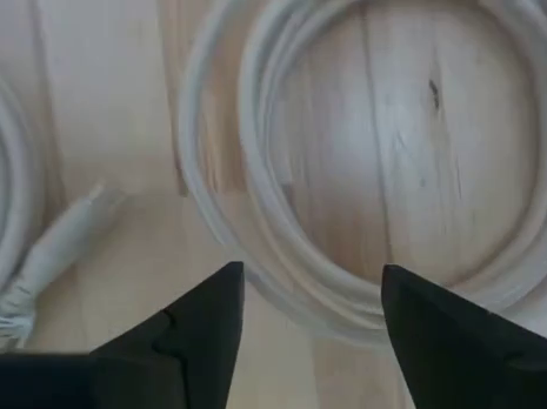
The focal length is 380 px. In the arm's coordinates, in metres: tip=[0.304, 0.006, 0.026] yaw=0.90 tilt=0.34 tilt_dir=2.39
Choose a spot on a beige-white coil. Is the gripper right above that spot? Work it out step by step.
Beige-white coil: pixel (419, 154)
Spot straight below the gripper: (305, 261)
Offset right in the picture: about 0.045 m
Offset up in the picture: about 0.041 m
Picture right, in the arm's axes = (cos(yaw), sin(yaw)) = (cos(0.90), sin(0.90)) = (0.622, 0.783)
Picture up, in the arm's axes = (-sin(yaw), cos(yaw)) = (-0.783, 0.622)
Move = offset right * picture right + offset up * picture up = 0.045 * (0.622, 0.783) + 0.041 * (-0.783, 0.622) = (-0.004, 0.061) m
New position = tip + move = (0.304, 0.006) + (-0.004, 0.061) = (0.300, 0.067) m
Length of the move = sqrt((-0.004)^2 + 0.061^2) = 0.061 m
Lined up (within 0.02 m)? 0.061 >= 0.02, so no
